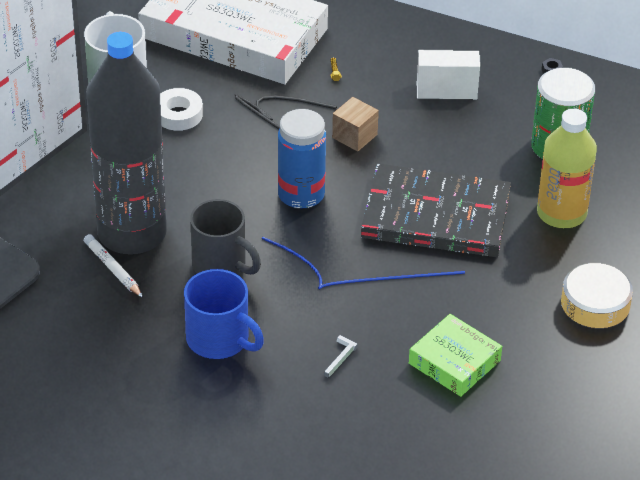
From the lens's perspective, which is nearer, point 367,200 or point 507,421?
point 507,421

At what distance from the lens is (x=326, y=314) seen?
2.627 metres

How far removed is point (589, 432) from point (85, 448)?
1.918 ft

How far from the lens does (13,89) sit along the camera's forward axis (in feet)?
8.448

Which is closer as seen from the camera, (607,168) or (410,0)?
(607,168)

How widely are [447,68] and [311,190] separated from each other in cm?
28.6

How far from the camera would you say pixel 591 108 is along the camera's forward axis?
109.42 inches

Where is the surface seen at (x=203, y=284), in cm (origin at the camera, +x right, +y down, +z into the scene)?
(-14.0, 5.4, 258.0)

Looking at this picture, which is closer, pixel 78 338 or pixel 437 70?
pixel 78 338

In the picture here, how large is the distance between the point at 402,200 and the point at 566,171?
0.217m

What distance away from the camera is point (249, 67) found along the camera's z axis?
2.940 metres

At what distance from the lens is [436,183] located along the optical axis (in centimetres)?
276.7

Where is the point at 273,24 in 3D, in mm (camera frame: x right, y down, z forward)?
(-64, -297, 2954)

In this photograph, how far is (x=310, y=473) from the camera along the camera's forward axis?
2.449 metres

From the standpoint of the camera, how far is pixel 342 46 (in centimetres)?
299.1

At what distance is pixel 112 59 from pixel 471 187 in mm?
525

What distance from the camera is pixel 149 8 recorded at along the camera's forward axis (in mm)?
2975
